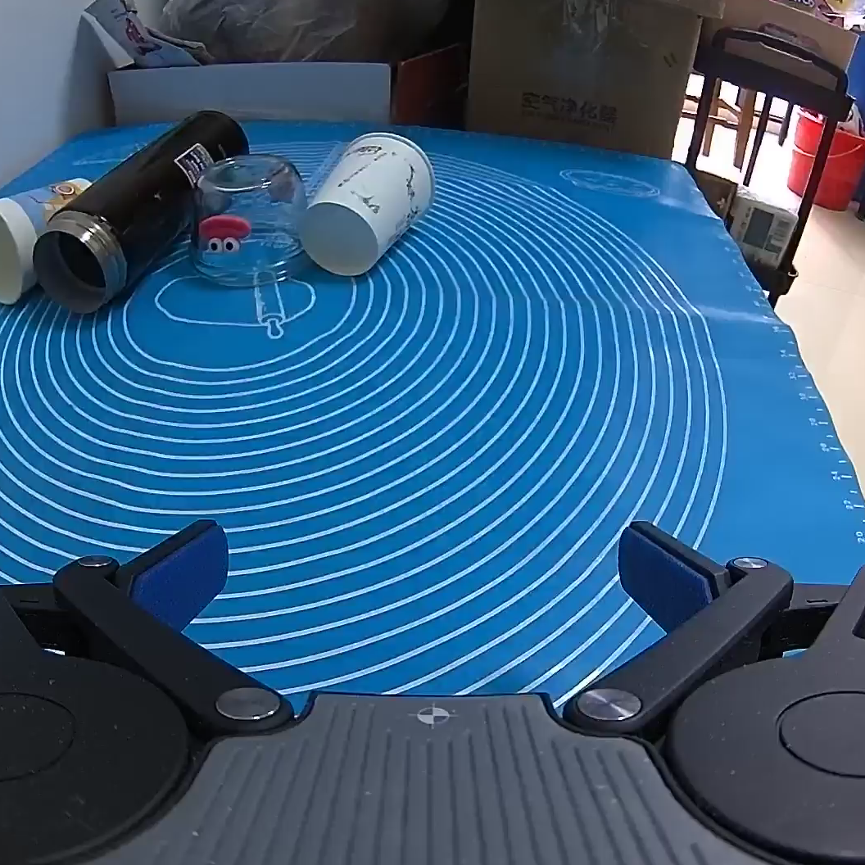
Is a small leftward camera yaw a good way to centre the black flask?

yes

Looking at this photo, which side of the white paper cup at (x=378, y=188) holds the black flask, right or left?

left

